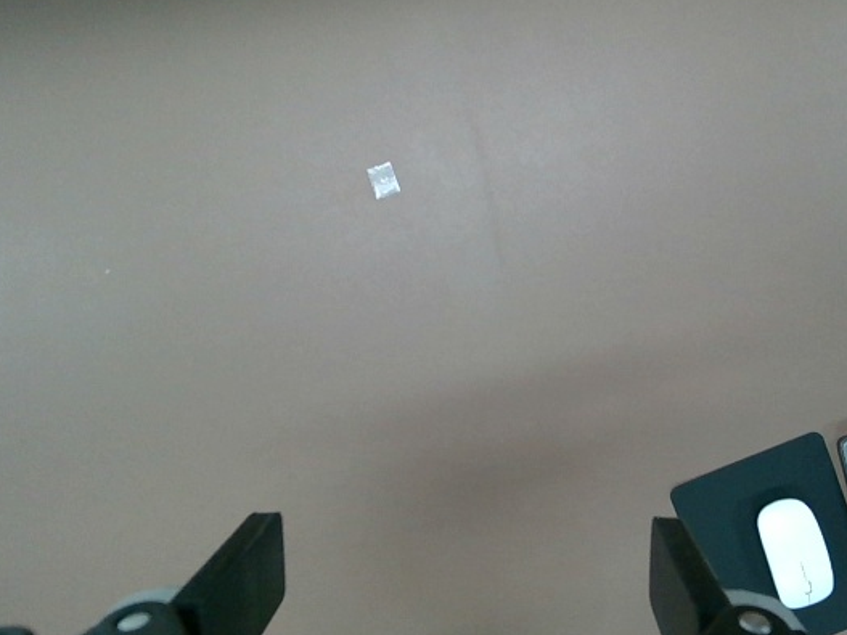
Question: Length of the mouse located at 797,547? (in centimeters)
Answer: It measures roughly 10.9 centimeters.

Question: Jaw opening for the mouse located at 797,547? (in centimeters)
Answer: Somewhere near 5.8 centimeters.

Question: If I'm looking through this camera, how far away is the mouse located at 797,547? (in centimeters)
Answer: Roughly 60.4 centimeters from the viewpoint.

